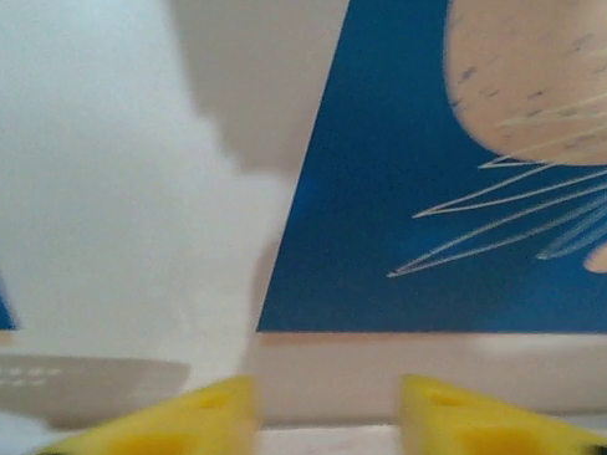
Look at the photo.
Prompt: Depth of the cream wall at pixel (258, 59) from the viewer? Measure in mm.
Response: 152 millimeters

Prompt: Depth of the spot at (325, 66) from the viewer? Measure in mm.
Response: 156 millimeters

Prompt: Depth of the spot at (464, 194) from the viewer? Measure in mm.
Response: 210 millimeters

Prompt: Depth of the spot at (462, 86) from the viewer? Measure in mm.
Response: 167 millimeters

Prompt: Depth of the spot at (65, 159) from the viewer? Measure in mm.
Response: 174 millimeters

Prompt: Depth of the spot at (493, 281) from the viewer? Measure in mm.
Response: 268 millimeters

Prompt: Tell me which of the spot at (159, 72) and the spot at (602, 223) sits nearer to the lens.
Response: the spot at (159, 72)

